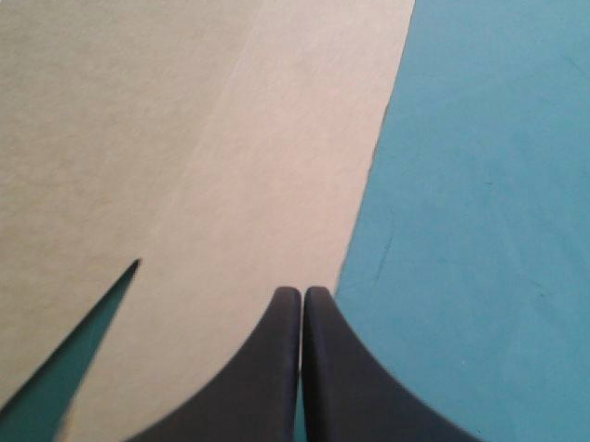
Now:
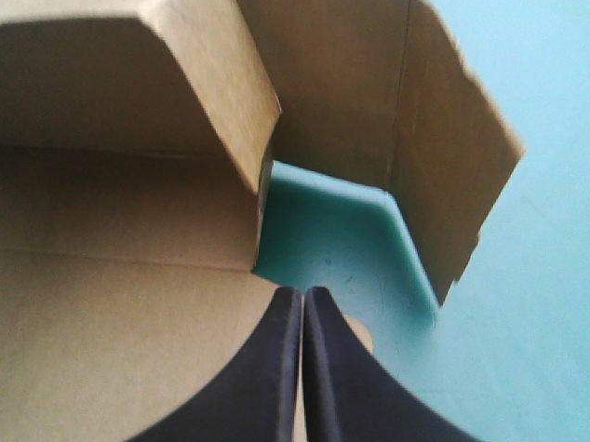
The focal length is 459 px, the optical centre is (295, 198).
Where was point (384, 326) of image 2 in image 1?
[382, 193]
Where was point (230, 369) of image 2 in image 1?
on the gripper
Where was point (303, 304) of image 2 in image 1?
on the gripper
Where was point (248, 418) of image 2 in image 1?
on the gripper
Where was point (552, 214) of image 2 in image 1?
out of view
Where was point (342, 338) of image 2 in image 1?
on the gripper
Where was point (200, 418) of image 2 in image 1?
on the gripper
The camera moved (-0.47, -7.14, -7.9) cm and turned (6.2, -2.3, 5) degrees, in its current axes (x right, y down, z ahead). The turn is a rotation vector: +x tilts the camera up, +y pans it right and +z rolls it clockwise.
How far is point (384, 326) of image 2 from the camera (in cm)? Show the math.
In image 1: (382, 193)
Lens distortion: small
Without the rotation = (382, 193) rotated by (-6.2, 2.3, -5) degrees = (403, 234)
Shift in y = 234 − 326 = -92 px
Pixels from centre = 234 − 198 = 36 px
Depth = (focal length × move down − pixels from centre × move ahead) / shift = (459 × (-7.14) − 36 × (-7.9)) / (-92) = (-3277.26 − (-284.4)) / (-92) = -2992.86 / (-92) = 32.5 cm
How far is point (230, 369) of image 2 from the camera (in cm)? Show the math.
In image 1: it moves with the camera, so can't triangulate
Estimated depth ≈ 8.0 cm
